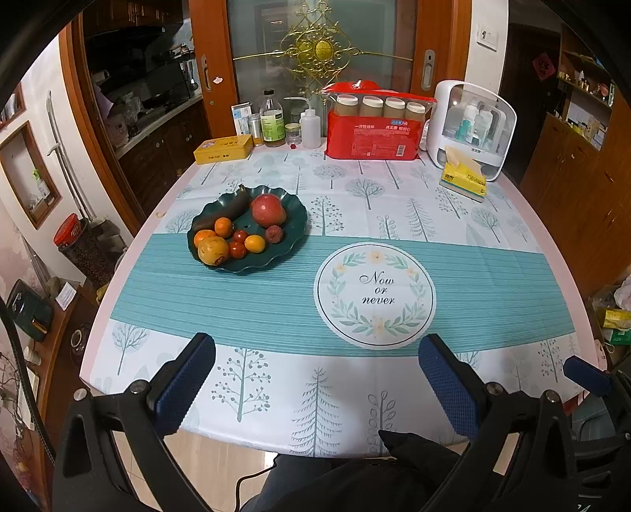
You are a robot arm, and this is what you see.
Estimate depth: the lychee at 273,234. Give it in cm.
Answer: ~42.2 centimeters
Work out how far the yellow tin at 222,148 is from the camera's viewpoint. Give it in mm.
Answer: ~649 millimeters
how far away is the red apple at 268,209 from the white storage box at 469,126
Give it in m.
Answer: ~0.679 meters
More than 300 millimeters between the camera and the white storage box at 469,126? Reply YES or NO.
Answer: YES
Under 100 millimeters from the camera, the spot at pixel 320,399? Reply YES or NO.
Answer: NO
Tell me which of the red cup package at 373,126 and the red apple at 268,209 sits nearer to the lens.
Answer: the red apple
